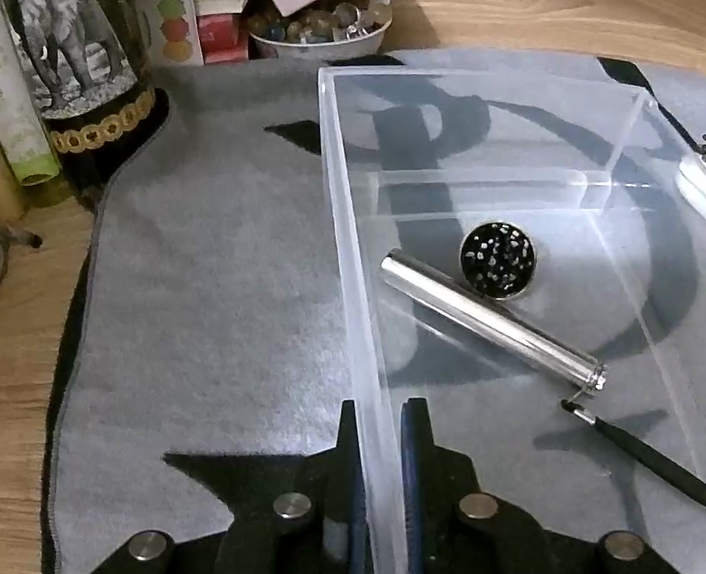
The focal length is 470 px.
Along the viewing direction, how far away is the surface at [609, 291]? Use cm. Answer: 20.7
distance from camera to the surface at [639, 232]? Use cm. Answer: 20.9
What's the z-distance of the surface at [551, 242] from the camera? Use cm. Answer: 22.5
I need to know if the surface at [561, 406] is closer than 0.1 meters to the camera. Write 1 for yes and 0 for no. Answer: 0
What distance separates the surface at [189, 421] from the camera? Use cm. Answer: 17.1
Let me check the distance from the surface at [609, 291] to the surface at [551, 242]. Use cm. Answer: 3.9
